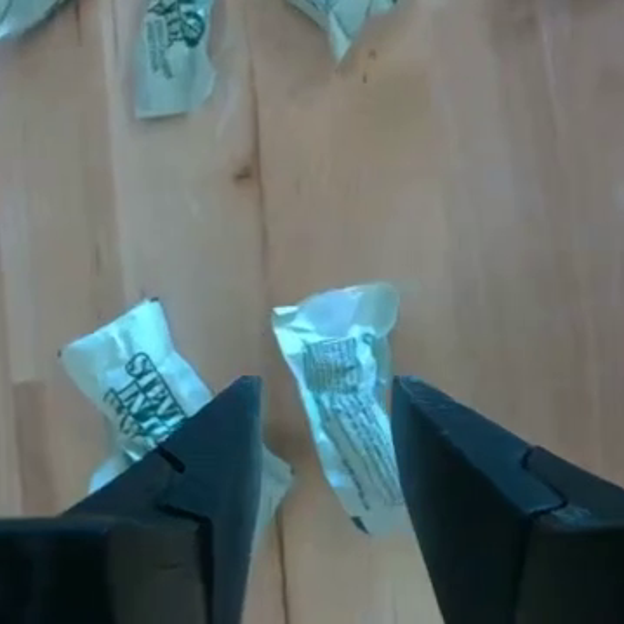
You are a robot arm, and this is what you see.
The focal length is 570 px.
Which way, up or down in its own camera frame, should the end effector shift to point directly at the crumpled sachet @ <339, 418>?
The gripper, to aim squarely at the crumpled sachet @ <339, 418>, must move in the image down.
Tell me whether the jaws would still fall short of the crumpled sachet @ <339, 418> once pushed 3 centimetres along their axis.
No
